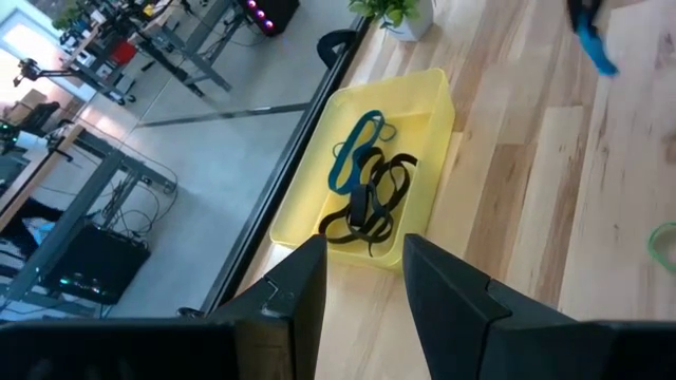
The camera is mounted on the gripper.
Depth reading at the spot at pixel [175, 17]? Answer: 11.6 ft.
I'd like the distance from the camera to the spot at pixel [214, 159]. Answer: 9.9 ft.
Depth reading at the spot at pixel [99, 229]? Answer: 8.6 ft.
